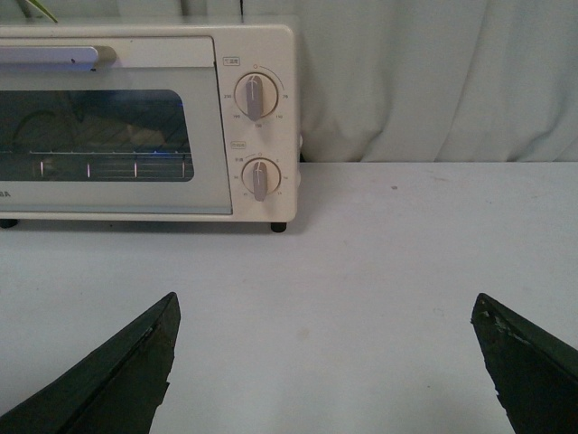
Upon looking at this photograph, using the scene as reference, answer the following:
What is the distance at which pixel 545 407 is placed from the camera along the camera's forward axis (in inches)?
2.93

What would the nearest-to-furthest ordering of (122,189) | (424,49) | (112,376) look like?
(112,376)
(122,189)
(424,49)

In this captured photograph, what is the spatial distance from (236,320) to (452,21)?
43.0 cm

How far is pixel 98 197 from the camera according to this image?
361mm

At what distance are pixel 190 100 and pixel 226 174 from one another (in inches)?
2.86

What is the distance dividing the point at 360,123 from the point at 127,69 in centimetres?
32.6

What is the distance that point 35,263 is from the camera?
35.3cm

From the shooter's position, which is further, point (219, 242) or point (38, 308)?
point (219, 242)

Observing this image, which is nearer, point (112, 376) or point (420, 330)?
point (112, 376)

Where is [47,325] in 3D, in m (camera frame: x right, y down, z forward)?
(-0.196, 0.084, 0.288)

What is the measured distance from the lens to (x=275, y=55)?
0.923 feet

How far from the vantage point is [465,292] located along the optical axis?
0.321 meters

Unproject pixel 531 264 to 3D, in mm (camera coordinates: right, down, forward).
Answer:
(240, 43, 354)

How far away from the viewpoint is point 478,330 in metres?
0.097

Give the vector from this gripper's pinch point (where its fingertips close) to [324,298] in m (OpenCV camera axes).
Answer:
(0.023, 0.045, 0.213)

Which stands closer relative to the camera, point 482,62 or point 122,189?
point 122,189

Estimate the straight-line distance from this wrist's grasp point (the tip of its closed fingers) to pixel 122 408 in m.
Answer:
0.053

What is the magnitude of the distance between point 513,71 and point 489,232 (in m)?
0.233

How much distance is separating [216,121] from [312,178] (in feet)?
0.746

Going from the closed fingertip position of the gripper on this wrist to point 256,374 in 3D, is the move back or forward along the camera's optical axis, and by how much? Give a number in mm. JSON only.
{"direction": "forward", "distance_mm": 150}

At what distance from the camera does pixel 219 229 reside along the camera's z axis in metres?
0.405

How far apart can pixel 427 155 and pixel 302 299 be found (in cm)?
35.6

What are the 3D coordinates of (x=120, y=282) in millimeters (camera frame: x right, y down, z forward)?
(-156, 56, 330)

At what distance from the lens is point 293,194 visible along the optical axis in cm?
34.9

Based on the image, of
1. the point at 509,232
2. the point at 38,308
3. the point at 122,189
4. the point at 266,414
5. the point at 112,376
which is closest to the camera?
the point at 112,376

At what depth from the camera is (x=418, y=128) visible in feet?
1.713

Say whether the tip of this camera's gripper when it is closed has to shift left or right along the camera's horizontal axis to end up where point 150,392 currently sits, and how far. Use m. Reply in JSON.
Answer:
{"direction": "left", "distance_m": 0.040}
